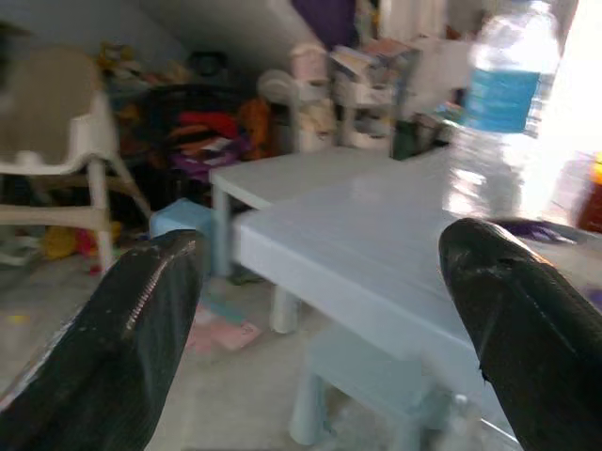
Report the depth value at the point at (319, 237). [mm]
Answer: 361
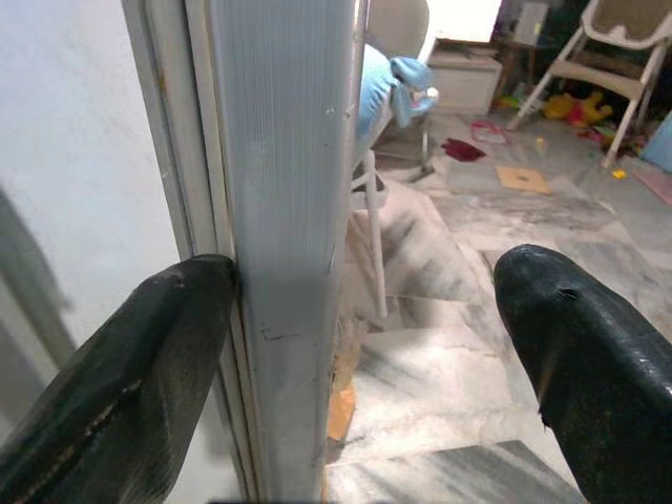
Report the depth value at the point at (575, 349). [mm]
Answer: 71
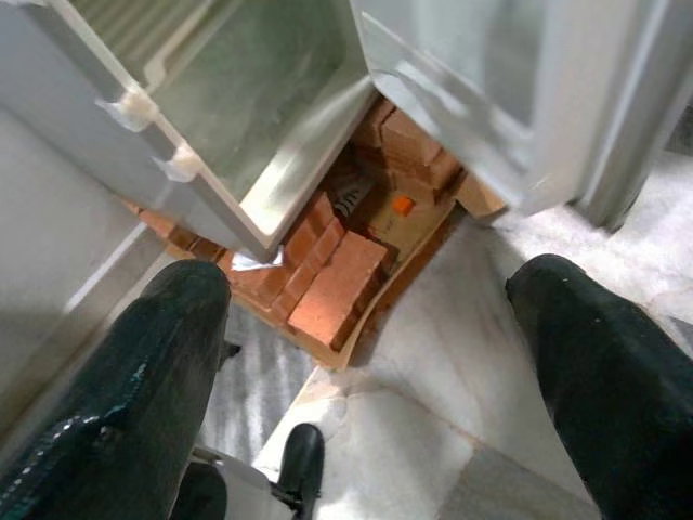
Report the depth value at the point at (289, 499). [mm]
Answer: 627
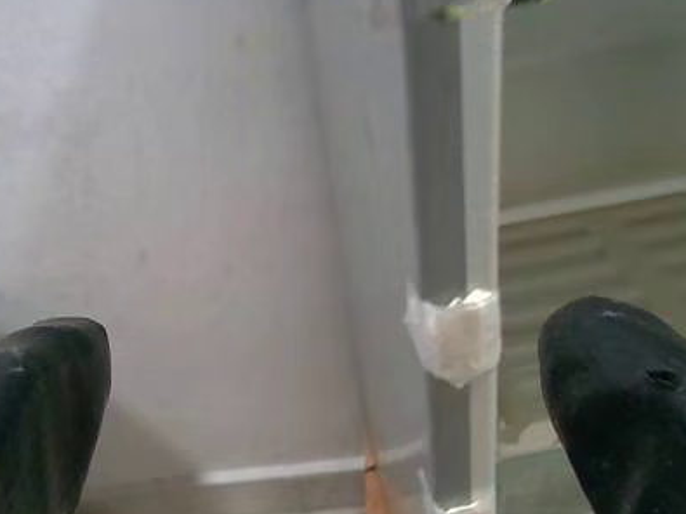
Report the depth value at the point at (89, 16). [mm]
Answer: 662
